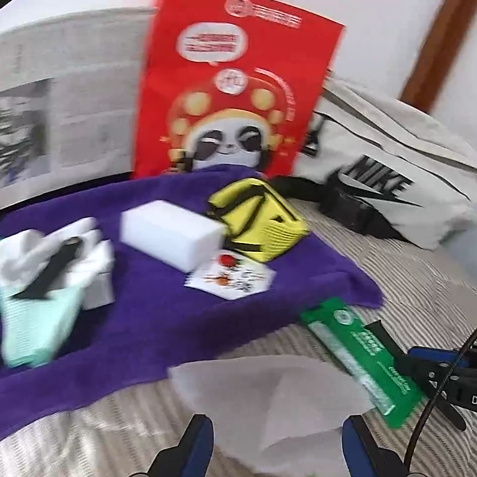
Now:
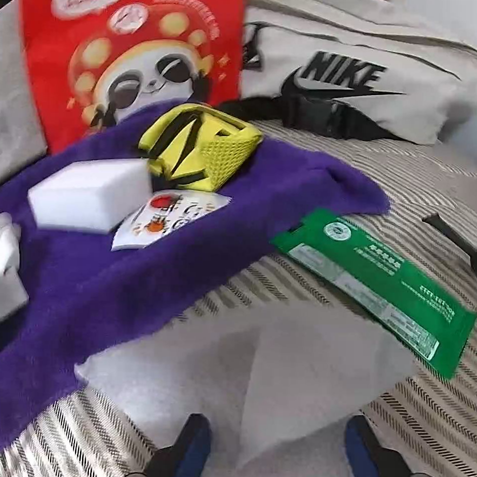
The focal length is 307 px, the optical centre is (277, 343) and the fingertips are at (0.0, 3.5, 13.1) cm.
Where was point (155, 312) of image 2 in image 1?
[220, 345]
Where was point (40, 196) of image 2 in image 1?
[138, 223]
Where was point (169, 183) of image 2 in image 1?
[232, 244]
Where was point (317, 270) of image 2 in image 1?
[325, 342]
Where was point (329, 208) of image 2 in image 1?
[341, 299]
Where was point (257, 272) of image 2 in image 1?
[286, 334]
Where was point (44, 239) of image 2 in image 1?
[126, 253]
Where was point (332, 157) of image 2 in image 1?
[353, 263]
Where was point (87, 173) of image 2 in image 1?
[178, 219]
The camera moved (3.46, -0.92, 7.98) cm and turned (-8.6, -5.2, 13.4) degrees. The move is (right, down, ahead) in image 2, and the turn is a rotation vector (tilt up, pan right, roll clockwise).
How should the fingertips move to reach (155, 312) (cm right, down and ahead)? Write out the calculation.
Match in image 1: (220, 345)
Lens distortion: small
Without the rotation = (220, 345) rotated by (8.6, 5.2, -13.4) degrees = (245, 309)
Parallax in x = 245 − 155 = 90 px
Pixels from centre = 245 − 277 = -32 px
Depth = (focal length × move right − pixels from centre × move ahead) ÷ parallax = (307 × 3.46 − (-32) × 7.98) ÷ 90 = (1062.22 − (-255.36)) ÷ 90 = 1317.58 ÷ 90 = 14.6 cm
Right of the camera ≈ -6.2 cm
Down from the camera ≈ -1.6 cm
Offset = (right, down, depth) − fingertips = (-6.2, -1.6, 14.6) − (0.0, 3.5, 13.1) = (-6.2, -5.1, 1.5) cm
Between the fingers? no
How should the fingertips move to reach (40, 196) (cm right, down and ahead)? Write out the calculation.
Match in image 1: (138, 223)
Lens distortion: too large to triangulate
Estimated depth ≈ 14.5 cm
Right of the camera ≈ -16.3 cm
Down from the camera ≈ -10.1 cm
Offset = (right, down, depth) − fingertips = (-16.3, -10.1, 14.5) − (0.0, 3.5, 13.1) = (-16.3, -13.6, 1.4) cm
Between the fingers? no
